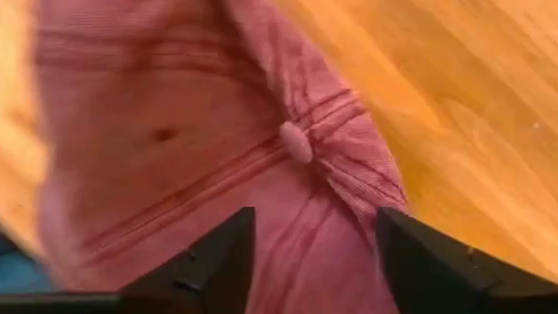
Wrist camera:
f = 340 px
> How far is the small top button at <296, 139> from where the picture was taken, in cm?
13.5 centimeters
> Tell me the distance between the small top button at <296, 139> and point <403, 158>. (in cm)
4.8 centimeters
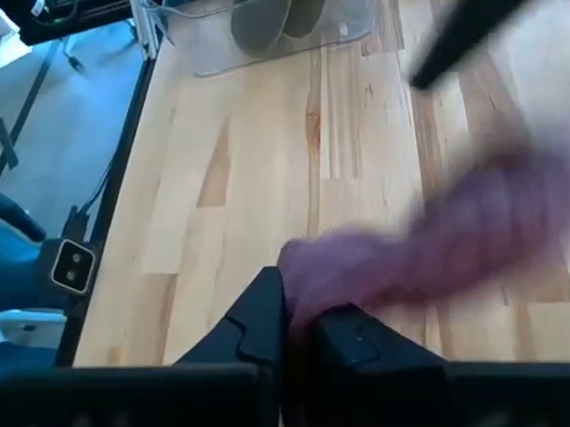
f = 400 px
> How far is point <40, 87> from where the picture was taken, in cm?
217.9 centimeters
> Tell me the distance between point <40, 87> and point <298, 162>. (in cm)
238.4 centimeters
